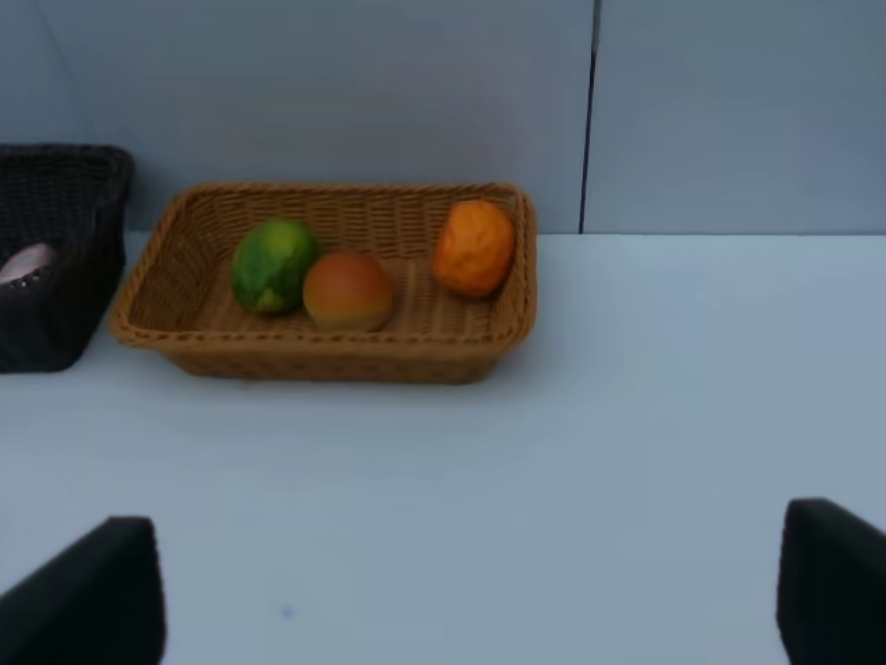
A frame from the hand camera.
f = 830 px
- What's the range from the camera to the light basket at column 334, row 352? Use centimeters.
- 55.0cm
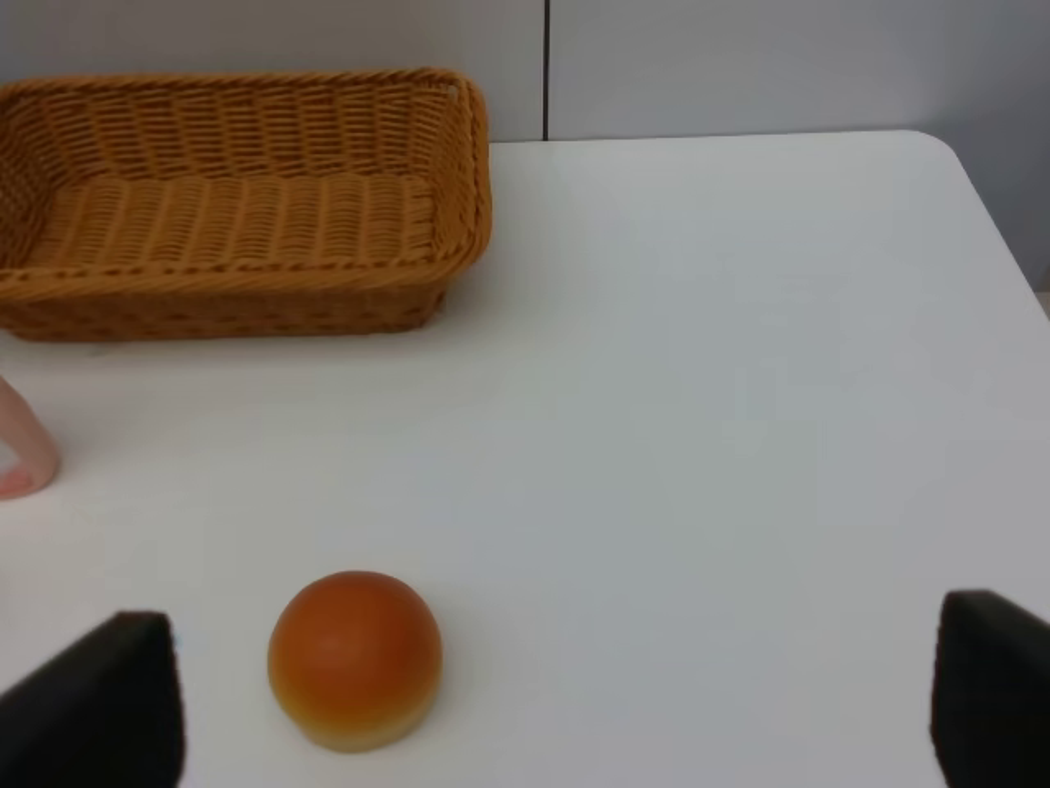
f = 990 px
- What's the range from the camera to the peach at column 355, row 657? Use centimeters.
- 36.5cm
